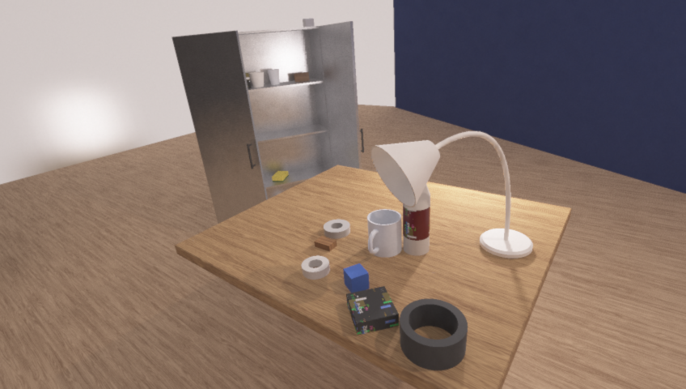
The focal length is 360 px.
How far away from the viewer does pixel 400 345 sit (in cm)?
58.0

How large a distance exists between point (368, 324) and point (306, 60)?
1.888 metres

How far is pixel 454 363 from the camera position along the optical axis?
1.761ft

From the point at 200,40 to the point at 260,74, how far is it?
386 millimetres

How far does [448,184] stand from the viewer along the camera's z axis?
272.5cm

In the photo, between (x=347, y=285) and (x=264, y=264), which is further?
(x=264, y=264)

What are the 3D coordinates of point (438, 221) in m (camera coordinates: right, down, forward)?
(0.254, 0.072, 0.947)

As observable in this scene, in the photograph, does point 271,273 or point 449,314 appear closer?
point 449,314

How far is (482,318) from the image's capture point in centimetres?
62.5

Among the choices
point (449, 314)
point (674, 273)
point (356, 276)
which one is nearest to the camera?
point (449, 314)

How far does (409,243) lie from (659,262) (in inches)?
63.97

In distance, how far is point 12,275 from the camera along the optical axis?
2.033 meters

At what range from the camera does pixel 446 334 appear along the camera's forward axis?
1.963 feet

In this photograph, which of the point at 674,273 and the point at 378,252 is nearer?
the point at 378,252

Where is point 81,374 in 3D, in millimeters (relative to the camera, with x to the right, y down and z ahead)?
(-992, 683, 1356)

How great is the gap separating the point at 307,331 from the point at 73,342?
1.001 metres

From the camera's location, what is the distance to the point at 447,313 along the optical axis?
0.588 m

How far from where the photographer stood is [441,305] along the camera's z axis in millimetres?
593

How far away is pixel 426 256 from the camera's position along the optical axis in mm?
807

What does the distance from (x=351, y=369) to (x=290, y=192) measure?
2.203 feet

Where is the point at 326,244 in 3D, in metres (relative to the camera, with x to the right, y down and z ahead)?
(-0.040, 0.119, 0.858)

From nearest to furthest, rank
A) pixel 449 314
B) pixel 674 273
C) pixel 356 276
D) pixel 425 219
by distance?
pixel 449 314 → pixel 356 276 → pixel 425 219 → pixel 674 273

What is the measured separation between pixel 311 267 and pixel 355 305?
0.190 metres
